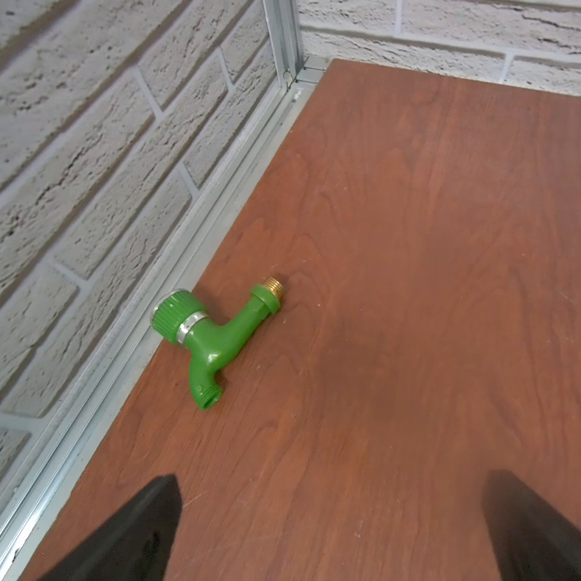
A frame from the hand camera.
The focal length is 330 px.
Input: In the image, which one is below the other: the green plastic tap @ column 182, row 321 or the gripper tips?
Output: the gripper tips
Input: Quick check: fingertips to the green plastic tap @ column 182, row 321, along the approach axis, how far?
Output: 16 cm
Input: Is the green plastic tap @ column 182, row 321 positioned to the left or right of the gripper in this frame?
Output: left
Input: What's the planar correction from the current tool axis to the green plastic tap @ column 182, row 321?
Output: 12 cm to the left, then 4 cm down
